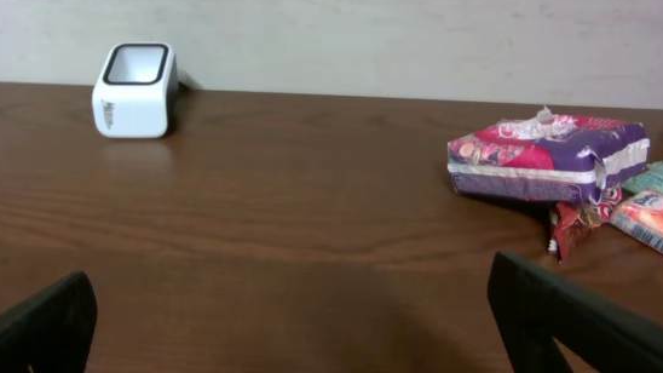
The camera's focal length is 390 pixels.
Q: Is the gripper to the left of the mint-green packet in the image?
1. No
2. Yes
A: 2
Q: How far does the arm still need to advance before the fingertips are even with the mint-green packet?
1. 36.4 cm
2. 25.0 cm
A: 2
